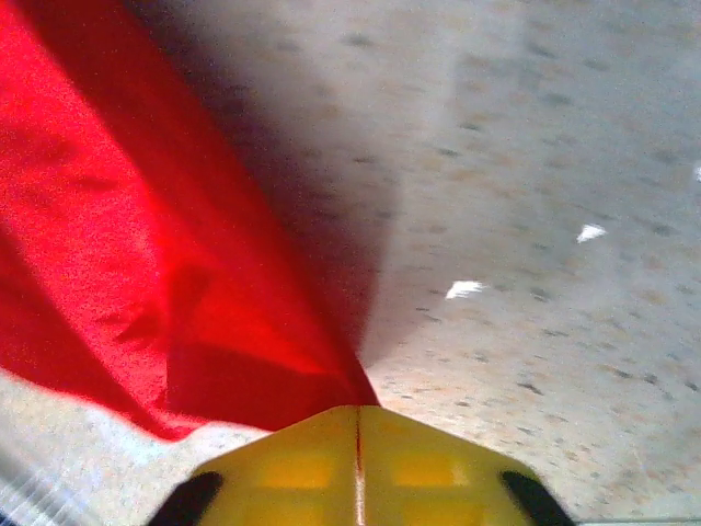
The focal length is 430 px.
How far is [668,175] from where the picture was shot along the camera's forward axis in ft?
0.241

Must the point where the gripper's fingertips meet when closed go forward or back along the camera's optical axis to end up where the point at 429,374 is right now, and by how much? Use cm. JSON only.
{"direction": "forward", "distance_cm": 3.0}

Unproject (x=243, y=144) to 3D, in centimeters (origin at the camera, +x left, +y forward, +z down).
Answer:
(2.6, 10.3, -3.0)

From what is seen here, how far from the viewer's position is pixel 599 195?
0.079 meters

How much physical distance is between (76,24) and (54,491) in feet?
1.512

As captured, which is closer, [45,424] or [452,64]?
[452,64]

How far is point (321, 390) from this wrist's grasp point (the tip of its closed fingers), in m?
0.039

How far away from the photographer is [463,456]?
6.8cm

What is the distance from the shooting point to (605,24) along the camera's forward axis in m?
0.066

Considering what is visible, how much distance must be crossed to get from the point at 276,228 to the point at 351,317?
3.3 cm

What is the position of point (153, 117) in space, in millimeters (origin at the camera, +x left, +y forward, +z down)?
(47, 101, -35)

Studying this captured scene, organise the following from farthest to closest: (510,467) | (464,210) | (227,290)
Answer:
1. (227,290)
2. (464,210)
3. (510,467)

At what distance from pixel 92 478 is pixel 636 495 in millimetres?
357

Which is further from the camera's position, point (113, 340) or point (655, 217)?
point (113, 340)

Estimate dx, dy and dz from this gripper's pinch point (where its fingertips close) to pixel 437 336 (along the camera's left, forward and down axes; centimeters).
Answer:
(-2.1, 2.1, -1.6)

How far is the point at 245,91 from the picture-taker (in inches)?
3.75

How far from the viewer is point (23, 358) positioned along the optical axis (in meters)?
0.164

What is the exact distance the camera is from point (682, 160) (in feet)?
0.235

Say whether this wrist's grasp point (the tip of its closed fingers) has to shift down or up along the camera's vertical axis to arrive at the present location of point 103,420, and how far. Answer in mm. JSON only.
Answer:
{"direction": "down", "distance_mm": 53}

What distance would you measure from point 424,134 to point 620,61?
0.034m

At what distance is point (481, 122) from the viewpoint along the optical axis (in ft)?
0.263

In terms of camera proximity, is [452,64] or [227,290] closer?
[452,64]

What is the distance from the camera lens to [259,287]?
11.9 centimetres

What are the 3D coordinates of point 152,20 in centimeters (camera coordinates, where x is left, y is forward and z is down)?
(4.4, 9.4, -5.5)

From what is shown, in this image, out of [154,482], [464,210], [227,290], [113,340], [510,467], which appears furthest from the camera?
[154,482]

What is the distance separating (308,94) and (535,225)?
0.178 ft
